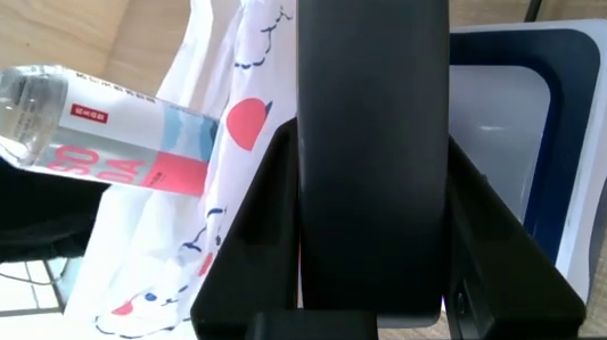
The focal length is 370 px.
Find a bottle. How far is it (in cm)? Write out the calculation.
Position in the image: (67, 124)
Edge pixels: (76, 177), (92, 77)
Span in the image = sqrt((92 - 76)^2 + (177 - 77)^2) = 101 px
Physical span ≈ 5.3 cm
Depth = focal length * physical span / span in the image = 370 * 5.3 / 101 = 19.4 cm
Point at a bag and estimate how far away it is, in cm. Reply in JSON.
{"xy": [161, 230], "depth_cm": 30.8}
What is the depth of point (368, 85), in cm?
8.2
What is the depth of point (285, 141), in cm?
11.4
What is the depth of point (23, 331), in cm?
228.0
